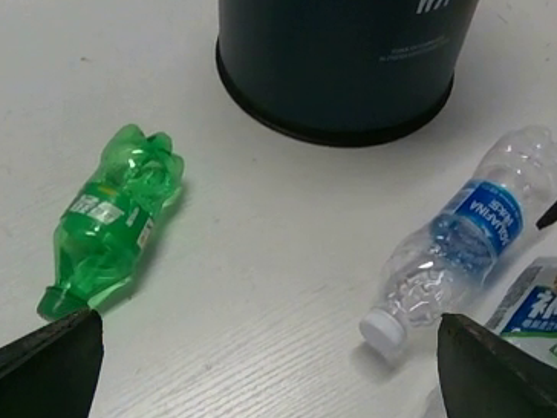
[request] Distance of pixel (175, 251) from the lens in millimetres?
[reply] 470
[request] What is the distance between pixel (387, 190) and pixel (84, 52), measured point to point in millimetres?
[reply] 319
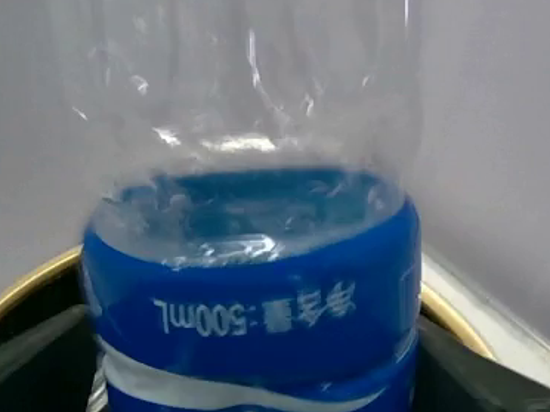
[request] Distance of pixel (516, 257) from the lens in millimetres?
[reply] 617
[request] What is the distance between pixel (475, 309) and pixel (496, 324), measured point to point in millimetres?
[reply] 25
